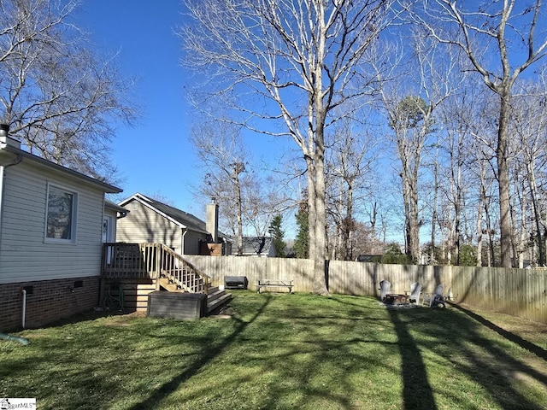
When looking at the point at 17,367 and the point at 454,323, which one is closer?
the point at 17,367

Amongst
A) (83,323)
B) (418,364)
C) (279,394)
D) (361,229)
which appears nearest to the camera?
(279,394)

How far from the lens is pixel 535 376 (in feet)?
18.5

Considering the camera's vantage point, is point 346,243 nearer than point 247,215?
Yes

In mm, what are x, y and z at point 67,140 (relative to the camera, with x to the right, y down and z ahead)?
(-9393, -2937, 17953)

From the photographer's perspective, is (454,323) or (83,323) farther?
(454,323)

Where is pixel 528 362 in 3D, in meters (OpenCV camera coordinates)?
(4.18, 2.58, 6.46)

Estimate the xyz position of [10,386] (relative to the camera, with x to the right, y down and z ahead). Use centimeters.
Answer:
(-303, 210, 455)

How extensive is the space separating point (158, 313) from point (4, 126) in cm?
513

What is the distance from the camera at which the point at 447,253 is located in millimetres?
32156

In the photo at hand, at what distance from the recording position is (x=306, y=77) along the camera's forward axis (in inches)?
695

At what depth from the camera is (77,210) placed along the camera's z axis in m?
9.60

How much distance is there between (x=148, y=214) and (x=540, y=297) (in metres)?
20.2

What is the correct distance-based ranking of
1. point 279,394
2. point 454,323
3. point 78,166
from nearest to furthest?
point 279,394 < point 454,323 < point 78,166

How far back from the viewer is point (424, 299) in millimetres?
14875

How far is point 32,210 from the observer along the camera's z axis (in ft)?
26.4

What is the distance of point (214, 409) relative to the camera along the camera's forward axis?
4.05 meters

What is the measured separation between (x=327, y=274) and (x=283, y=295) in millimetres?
3177

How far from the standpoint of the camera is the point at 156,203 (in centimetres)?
2552

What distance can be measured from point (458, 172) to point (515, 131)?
200 inches

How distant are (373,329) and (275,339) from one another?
2621 millimetres

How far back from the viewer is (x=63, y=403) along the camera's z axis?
4.12 metres

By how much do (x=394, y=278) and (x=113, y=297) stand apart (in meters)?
12.3
